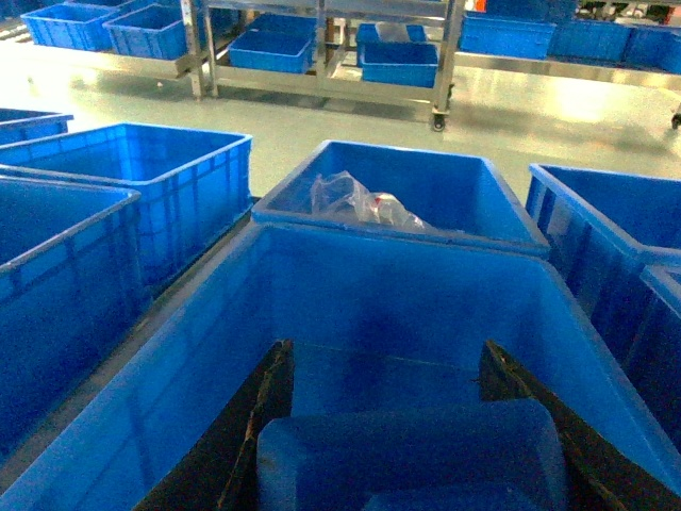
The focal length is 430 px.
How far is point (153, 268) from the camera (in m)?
0.625
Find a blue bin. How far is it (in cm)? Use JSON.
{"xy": [469, 215], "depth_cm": 88.3}
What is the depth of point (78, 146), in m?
0.844
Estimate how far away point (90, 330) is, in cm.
48.1
